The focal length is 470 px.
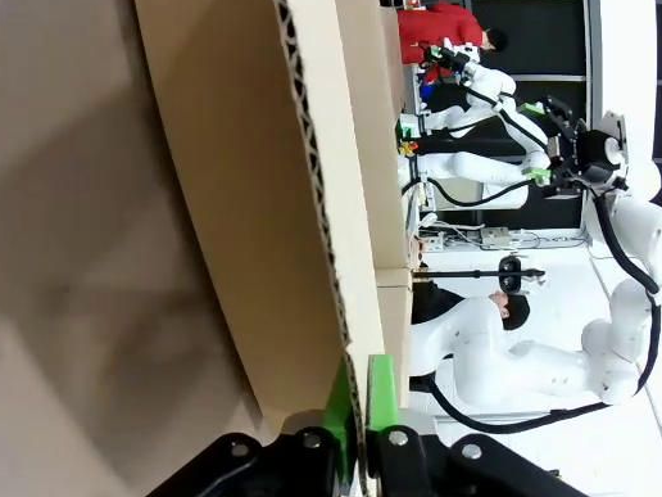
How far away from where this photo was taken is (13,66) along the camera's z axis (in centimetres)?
13.1

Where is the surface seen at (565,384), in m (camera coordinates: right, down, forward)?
(0.507, 0.295, 0.893)

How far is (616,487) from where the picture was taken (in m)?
2.435

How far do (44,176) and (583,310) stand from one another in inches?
186.38

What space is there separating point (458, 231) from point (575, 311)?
162.6cm

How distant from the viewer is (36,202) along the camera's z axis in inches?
5.89

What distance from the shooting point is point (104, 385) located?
0.591 ft

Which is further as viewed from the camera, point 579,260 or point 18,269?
point 579,260

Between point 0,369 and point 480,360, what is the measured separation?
868 mm

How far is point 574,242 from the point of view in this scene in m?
4.912

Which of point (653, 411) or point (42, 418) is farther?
point (653, 411)

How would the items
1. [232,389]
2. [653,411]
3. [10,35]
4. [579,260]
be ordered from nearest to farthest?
[10,35] < [232,389] < [653,411] < [579,260]

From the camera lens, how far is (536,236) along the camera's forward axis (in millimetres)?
4973

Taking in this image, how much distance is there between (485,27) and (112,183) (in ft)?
15.199

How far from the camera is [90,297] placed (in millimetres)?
177

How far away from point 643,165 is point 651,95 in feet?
14.007

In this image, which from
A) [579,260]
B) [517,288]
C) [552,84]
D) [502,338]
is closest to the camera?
[502,338]

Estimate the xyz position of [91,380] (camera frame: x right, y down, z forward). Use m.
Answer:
(-0.101, 0.055, 0.173)

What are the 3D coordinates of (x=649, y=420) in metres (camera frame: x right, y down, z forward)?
(2.397, 1.297, 2.758)

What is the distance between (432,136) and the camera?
261.4 centimetres

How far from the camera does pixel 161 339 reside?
22.4 centimetres

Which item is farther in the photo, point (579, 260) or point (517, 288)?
point (579, 260)

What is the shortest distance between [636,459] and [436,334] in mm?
2841
